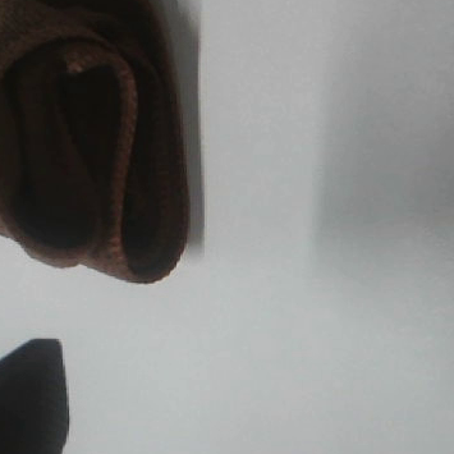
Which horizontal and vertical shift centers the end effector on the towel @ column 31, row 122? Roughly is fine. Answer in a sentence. Slide 7 centimetres to the left and 3 centimetres up.
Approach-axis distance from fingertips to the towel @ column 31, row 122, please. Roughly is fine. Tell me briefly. Roughly 7 centimetres ahead of the tips.
